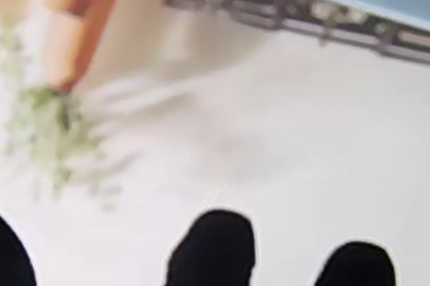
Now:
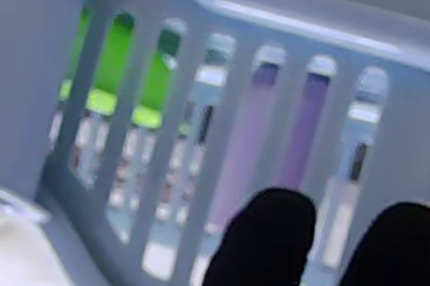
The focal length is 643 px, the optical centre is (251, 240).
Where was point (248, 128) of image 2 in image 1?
out of view
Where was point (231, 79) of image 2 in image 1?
out of view
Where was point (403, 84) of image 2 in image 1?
out of view
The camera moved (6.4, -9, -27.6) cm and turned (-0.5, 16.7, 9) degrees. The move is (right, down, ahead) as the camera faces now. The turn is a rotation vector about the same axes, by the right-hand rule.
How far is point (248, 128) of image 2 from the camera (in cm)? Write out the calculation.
Same point in image 1: out of view, so can't triangulate
Depth ≈ 25.3 cm
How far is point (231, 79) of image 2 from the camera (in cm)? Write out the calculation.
Same point in image 1: out of view, so can't triangulate
Depth ≈ 24.8 cm
